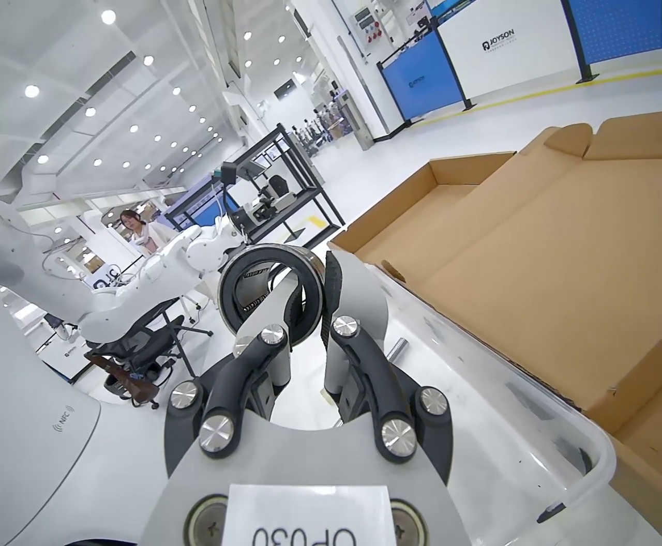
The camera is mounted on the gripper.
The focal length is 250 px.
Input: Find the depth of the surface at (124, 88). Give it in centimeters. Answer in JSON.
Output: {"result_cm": 371}
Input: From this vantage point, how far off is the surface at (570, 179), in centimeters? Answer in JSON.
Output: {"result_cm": 31}
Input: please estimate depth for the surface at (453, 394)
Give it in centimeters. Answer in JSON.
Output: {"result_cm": 26}
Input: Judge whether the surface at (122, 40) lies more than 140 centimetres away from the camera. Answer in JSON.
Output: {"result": true}
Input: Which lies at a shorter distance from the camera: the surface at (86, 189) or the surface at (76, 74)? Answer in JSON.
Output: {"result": "surface at (76, 74)"}
